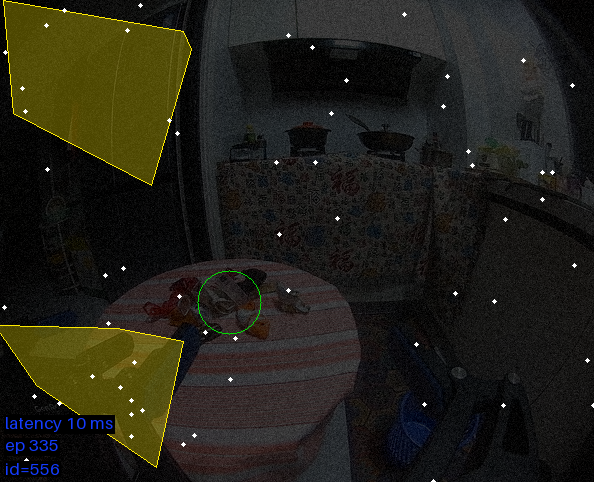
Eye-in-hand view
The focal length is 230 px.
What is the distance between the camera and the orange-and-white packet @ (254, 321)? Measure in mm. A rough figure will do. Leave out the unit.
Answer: 441
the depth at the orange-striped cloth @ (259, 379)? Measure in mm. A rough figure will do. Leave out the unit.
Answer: 347
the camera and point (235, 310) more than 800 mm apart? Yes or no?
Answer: no
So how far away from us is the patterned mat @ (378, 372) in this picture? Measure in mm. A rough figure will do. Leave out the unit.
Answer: 844
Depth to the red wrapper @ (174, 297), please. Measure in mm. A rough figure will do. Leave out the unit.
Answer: 496
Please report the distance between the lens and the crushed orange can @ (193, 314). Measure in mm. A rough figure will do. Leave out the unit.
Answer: 450
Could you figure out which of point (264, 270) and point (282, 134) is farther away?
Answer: point (282, 134)
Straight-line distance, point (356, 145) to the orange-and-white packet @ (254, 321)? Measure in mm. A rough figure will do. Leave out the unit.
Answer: 1398
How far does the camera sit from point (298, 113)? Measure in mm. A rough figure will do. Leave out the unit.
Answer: 1330
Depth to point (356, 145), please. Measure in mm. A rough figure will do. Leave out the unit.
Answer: 1393
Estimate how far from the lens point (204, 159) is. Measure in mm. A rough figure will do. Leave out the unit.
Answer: 854
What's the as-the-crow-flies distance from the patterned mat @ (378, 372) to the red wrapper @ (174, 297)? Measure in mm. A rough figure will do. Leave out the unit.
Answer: 848
